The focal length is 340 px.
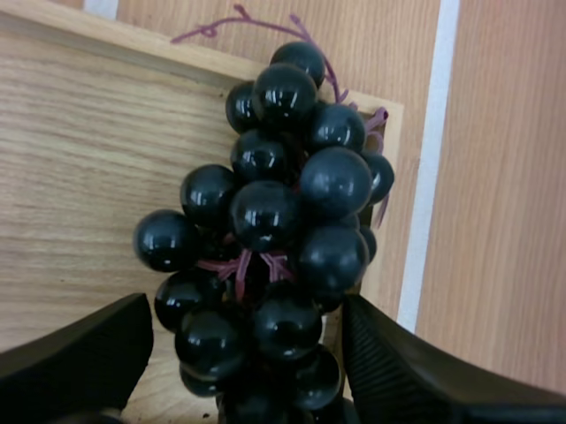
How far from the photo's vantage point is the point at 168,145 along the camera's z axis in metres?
0.14

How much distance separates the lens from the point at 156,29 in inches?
5.69

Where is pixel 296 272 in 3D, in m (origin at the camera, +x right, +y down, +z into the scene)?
(0.003, 0.016, 0.098)

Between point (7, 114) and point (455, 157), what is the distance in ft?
0.67

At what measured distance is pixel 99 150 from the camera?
13.2 cm

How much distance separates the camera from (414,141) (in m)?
0.18

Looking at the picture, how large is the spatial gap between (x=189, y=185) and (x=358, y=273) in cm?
5.8

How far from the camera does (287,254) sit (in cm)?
10.2

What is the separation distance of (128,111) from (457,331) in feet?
0.65

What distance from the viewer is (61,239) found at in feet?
0.42

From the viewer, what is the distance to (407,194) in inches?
7.05

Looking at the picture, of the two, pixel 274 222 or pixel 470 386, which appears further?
pixel 274 222

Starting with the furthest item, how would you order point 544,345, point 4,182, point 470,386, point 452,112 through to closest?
1. point 544,345
2. point 452,112
3. point 4,182
4. point 470,386

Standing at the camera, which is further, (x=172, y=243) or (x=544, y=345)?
(x=544, y=345)

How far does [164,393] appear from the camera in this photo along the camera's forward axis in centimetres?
14.1

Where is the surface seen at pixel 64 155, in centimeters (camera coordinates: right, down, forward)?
(-8.4, -2.3, 12.9)

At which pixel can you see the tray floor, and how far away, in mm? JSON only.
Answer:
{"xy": [80, 141], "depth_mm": 130}
